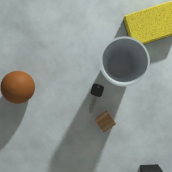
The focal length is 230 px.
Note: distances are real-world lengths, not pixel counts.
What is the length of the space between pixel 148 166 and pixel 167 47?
217 millimetres

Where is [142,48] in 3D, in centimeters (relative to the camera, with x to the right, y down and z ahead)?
(8.4, -5.5, 34.0)

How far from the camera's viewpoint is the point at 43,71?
429 millimetres

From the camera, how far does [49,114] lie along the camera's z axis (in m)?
0.429

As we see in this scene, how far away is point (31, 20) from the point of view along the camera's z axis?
0.428m

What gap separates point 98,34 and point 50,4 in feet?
0.336

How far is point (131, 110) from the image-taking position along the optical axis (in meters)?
0.421

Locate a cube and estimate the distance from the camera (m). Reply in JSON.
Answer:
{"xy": [105, 121], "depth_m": 0.398}

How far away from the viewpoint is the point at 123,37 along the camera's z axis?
335mm

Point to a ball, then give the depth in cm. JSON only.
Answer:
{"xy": [17, 87], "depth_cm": 37.5}

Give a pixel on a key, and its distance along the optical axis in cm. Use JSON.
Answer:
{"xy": [96, 94], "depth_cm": 42.0}

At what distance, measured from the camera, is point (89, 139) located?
0.426m

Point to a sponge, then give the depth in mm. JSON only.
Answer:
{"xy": [152, 23], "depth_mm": 392}

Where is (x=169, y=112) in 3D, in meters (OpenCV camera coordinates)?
(0.153, 0.049, 0.417)

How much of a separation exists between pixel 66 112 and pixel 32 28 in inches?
6.54

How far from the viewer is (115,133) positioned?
0.423m

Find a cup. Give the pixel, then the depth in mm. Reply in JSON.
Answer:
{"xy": [124, 61], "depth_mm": 416}

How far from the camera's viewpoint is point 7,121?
1.424 feet
